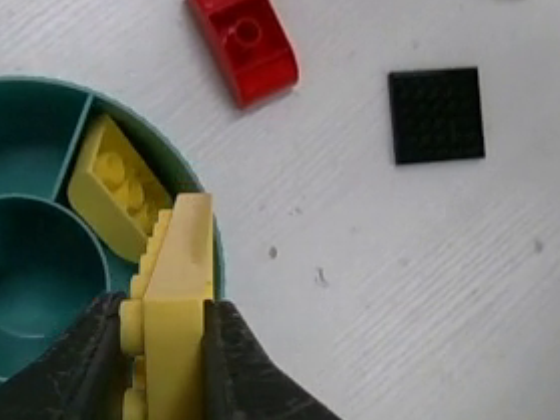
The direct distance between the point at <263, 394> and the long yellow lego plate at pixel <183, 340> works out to 3.4 cm.
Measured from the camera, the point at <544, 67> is 43.2 cm away.
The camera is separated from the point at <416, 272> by 41.3 cm.
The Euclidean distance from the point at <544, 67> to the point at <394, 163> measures 9.9 cm.
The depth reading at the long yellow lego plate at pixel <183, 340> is 12.5 cm.
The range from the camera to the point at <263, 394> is 9.4 cm.
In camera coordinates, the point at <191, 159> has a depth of 38.3 cm.
